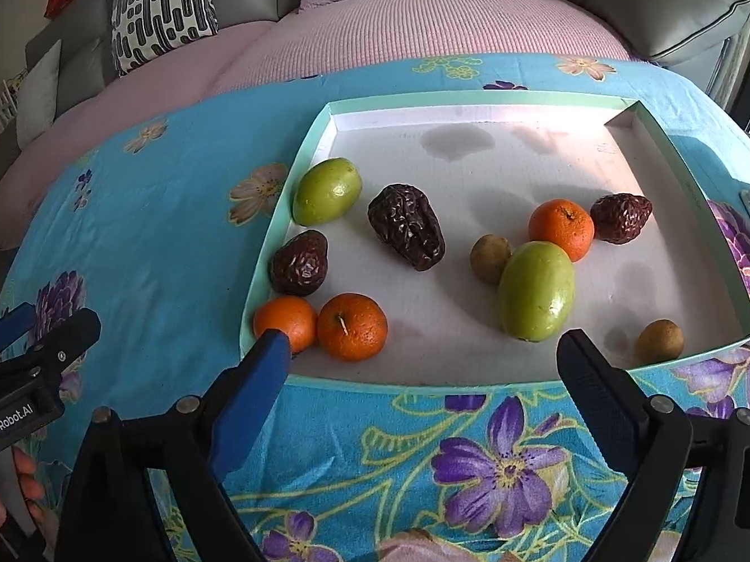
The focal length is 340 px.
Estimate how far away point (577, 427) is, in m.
0.143
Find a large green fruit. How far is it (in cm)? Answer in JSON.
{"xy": [536, 291], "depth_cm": 15.3}
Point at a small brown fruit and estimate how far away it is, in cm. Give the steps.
Position in the image: (490, 255)
Opposite edges: (479, 279), (498, 236)
Span in the image = √((498 - 479)² + (279 - 236)²) = 47 px
Physical span ≈ 2.6 cm
Depth = focal length · physical span / span in the image = 340 · 2.6 / 47 = 18.8 cm
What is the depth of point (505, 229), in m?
0.218
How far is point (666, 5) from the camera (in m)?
0.363
